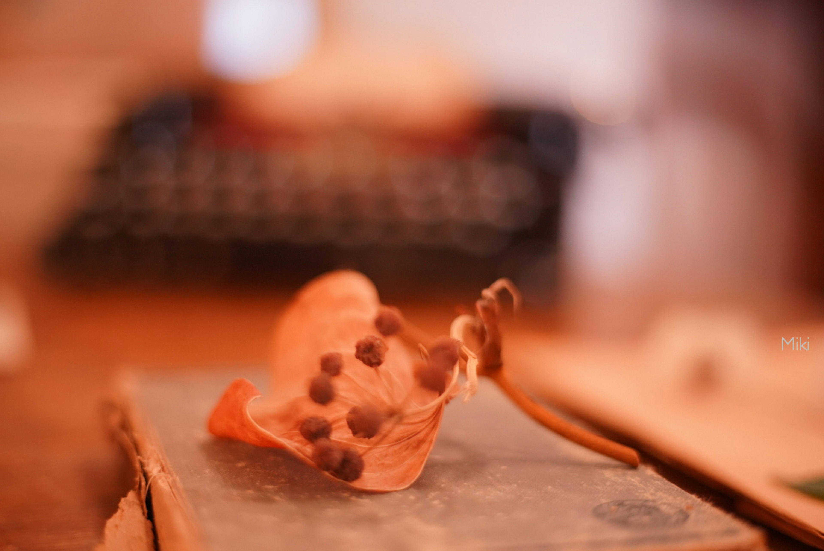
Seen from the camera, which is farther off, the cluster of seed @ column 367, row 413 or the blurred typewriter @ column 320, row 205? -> The farther one is the blurred typewriter.
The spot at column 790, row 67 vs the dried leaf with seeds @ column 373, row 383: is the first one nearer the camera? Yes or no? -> no
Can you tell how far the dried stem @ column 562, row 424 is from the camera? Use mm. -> About 197 mm from the camera.
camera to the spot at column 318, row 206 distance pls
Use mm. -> 647 mm, roughly.
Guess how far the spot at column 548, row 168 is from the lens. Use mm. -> It's 654 mm away.
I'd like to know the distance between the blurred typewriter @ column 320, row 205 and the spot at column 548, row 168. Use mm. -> They're about 162 mm apart.
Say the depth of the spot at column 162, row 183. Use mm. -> Maybe 624 mm.
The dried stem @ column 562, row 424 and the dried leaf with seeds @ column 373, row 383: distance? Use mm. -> Around 42 mm.
